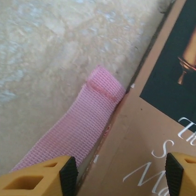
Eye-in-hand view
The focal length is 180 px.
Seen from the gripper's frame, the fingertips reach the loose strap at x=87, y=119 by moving 0.7 inches to the left, 0.5 inches up and 0.7 inches forward.
